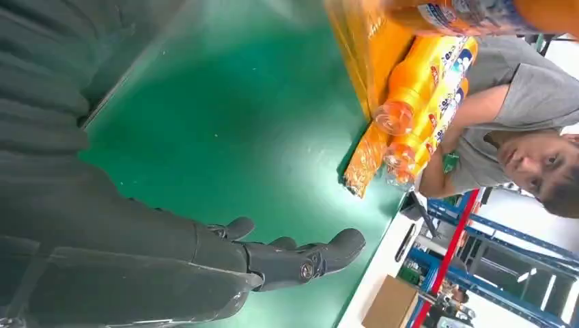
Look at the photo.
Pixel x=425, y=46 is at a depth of 47.8 centimetres.
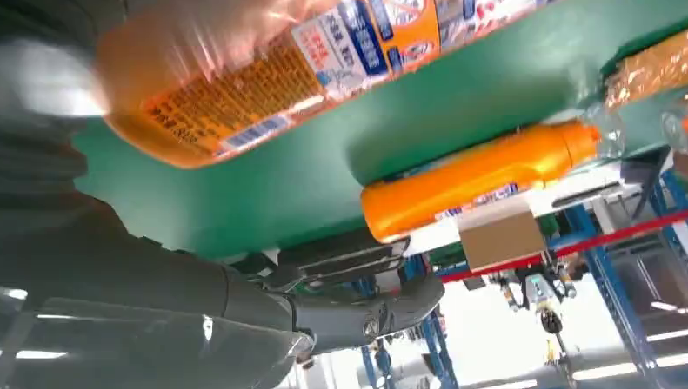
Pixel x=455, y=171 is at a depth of 42.5 centimetres.
